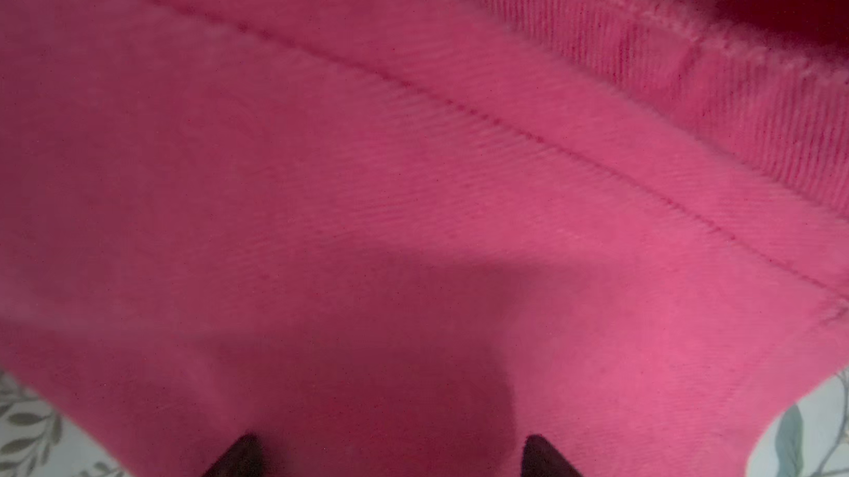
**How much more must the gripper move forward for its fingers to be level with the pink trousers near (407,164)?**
2.0 cm

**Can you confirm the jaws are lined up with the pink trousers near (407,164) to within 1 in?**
no

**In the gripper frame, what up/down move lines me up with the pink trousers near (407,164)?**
up by 6.9 cm

